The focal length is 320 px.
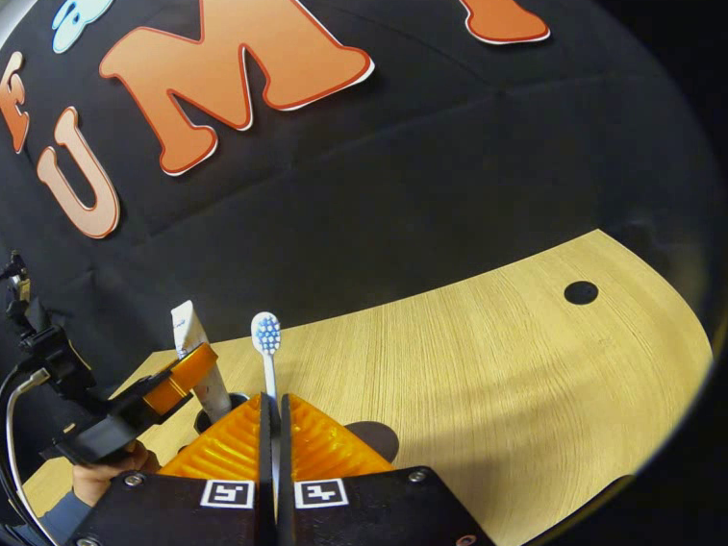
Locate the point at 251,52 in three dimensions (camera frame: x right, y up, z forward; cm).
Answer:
(-10.8, 30.3, 26.1)

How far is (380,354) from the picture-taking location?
406mm

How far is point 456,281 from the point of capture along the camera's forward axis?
485mm

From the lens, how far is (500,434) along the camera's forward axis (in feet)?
0.75

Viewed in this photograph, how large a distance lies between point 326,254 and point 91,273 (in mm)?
585

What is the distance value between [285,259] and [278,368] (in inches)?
7.62

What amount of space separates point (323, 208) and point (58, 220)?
0.64 metres

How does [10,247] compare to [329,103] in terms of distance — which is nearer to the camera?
[329,103]

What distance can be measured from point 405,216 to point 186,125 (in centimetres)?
33.3

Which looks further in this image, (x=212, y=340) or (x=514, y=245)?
(x=212, y=340)

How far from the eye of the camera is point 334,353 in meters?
0.44

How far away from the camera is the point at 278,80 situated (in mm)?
288

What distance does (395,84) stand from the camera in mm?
295

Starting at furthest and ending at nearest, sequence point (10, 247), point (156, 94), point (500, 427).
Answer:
point (10, 247), point (156, 94), point (500, 427)

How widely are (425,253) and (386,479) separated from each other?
1.305 feet

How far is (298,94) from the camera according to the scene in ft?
0.99

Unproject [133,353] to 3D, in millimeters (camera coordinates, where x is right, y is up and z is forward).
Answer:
(-614, -268, 642)

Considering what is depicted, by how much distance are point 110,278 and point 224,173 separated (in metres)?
0.43

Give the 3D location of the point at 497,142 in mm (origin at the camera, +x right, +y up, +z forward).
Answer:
(184, 178, 335)

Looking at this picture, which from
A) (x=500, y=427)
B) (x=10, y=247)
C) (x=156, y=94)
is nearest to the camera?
(x=500, y=427)

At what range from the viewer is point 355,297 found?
503mm

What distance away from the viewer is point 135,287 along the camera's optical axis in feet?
1.70

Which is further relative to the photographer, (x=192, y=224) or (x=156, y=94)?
(x=192, y=224)
